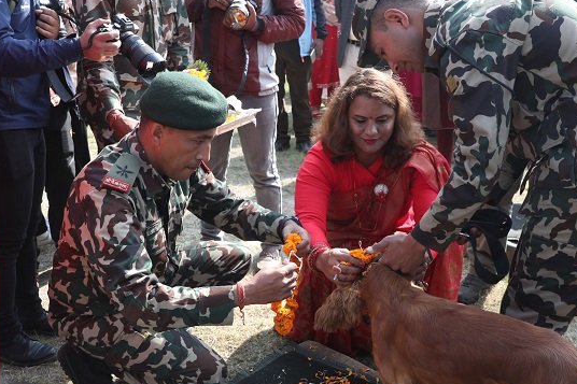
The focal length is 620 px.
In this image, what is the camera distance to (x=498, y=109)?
98.9 inches

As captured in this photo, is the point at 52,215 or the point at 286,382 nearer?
the point at 286,382

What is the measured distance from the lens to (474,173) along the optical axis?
8.43ft

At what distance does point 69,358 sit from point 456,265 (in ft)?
7.41

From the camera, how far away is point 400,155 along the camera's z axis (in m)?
3.60

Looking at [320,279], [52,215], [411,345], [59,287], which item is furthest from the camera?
[52,215]

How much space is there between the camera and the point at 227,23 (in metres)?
4.65

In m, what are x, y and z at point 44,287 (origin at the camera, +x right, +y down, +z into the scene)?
(-1.79, 0.71, 4.57)

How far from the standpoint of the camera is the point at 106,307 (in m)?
3.10

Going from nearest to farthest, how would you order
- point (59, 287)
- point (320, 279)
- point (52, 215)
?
1. point (59, 287)
2. point (320, 279)
3. point (52, 215)

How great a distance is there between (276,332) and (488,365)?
1.96m

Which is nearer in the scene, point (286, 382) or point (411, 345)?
point (411, 345)

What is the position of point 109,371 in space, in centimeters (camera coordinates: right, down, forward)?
(-96, 96, 329)

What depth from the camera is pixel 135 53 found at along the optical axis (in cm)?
366

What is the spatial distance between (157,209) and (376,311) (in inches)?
47.5

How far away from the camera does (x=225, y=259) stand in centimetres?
369

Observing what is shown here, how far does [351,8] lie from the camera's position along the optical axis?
765 cm

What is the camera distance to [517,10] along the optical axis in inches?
100

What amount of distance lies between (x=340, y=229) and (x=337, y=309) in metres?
0.95

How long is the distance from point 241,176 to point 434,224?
485 centimetres

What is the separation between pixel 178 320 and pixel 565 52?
6.64ft

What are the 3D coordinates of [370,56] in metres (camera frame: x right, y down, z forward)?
(0.46, -0.76, 3.49)

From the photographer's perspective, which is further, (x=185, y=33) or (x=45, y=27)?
(x=185, y=33)
